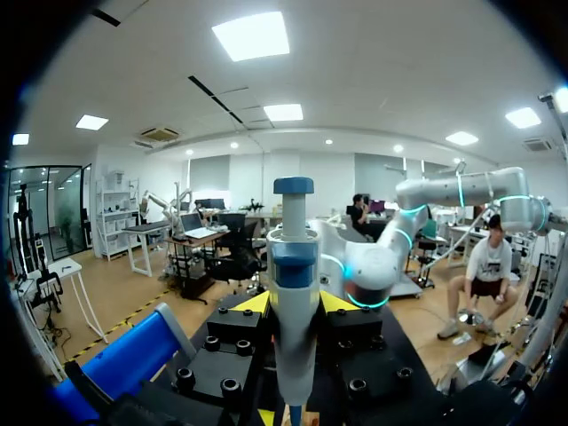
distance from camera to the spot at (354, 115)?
2.80 m
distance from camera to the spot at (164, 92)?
1.59 m
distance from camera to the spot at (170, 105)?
1.96 m
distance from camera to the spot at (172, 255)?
2.64 m
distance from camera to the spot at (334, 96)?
2.20 m
